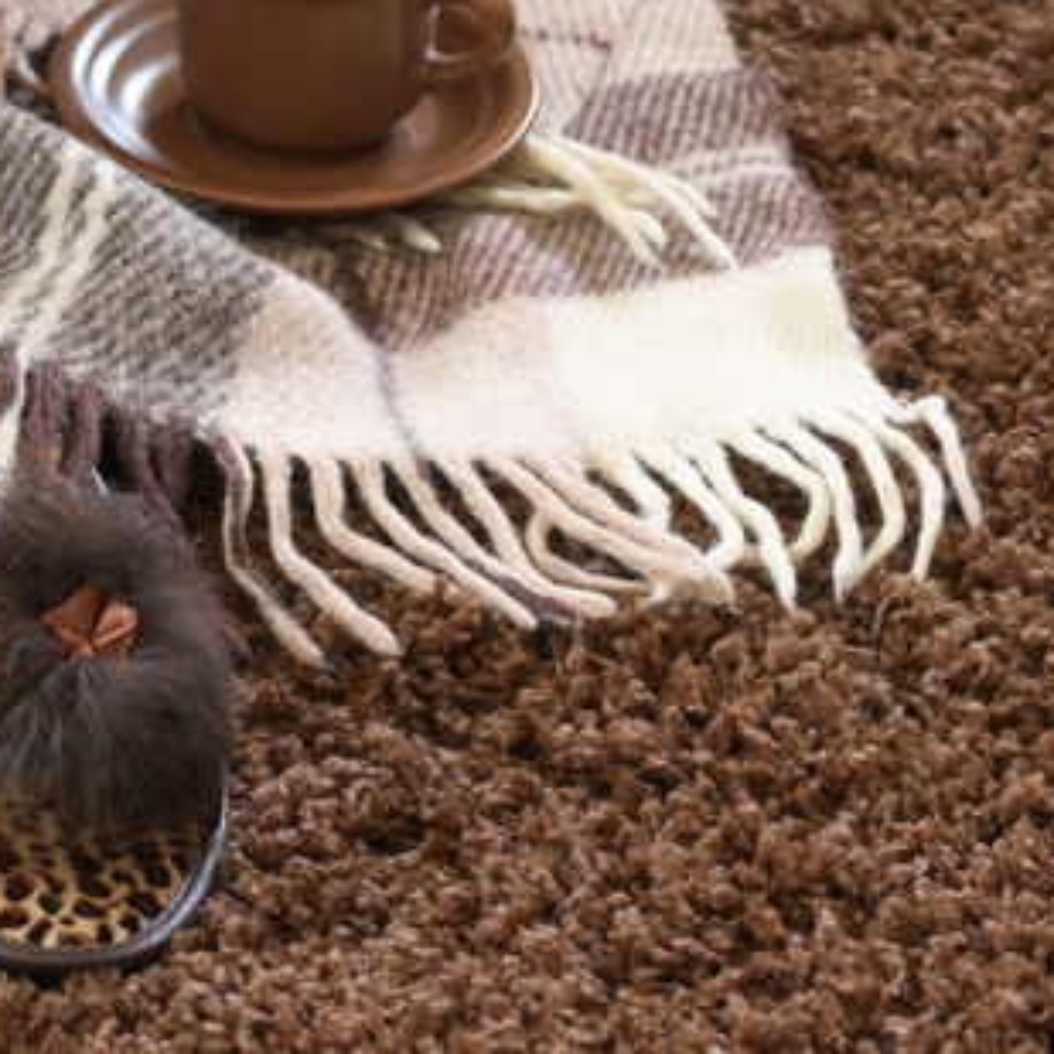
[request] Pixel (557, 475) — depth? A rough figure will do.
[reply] ~108 centimetres
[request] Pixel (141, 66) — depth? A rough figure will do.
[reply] ~119 centimetres
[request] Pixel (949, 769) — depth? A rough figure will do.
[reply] ~101 centimetres
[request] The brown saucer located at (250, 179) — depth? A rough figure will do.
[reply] ~115 centimetres
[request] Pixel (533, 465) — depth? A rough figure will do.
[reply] ~109 centimetres
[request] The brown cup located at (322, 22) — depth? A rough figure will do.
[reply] ~111 centimetres
